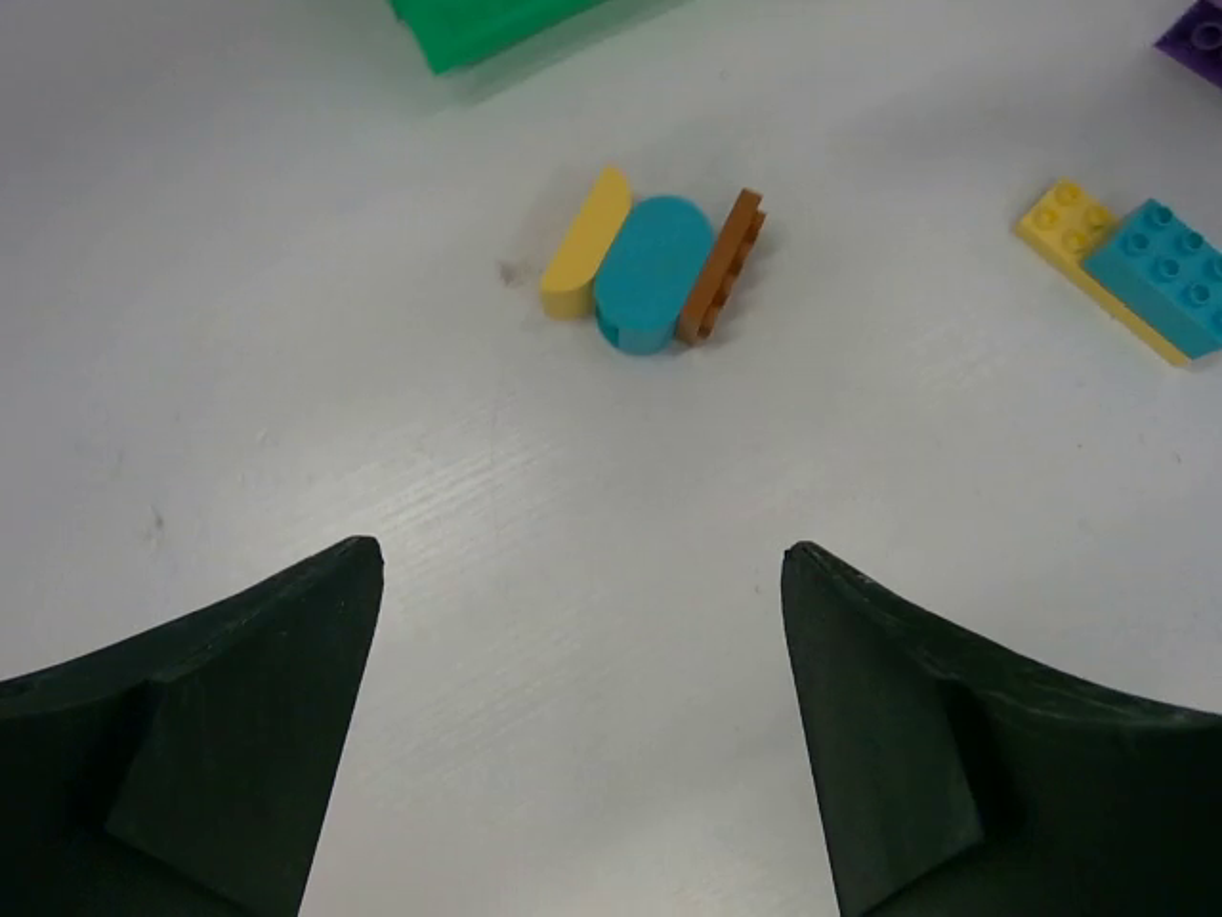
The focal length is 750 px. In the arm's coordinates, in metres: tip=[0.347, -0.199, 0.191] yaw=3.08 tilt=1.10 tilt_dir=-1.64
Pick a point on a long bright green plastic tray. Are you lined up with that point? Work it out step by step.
Long bright green plastic tray: pixel (461, 33)
Going straight down, the gripper lands at: (587, 598)
Gap right in the picture ≈ -0.056 m
Gap up in the picture ≈ 0.241 m
Picture right, in the arm's axes = (cos(yaw), sin(yaw)) = (cos(3.08), sin(3.08)) = (-0.998, 0.062)
Picture up, in the arm's axes = (-sin(yaw), cos(yaw)) = (-0.062, -0.998)
Move = gap right × picture right + gap up × picture up = -0.056 × (-0.998, 0.062) + 0.241 × (-0.062, -0.998) = (0.041, -0.244) m
Goal = tip + move = (0.347, -0.199) + (0.041, -0.244) = (0.388, -0.443) m
Distance to move = √(0.041² + (-0.244)²) = 0.247 m
Lined up (within 0.02 m)? 0.247 ≥ 0.02, so no
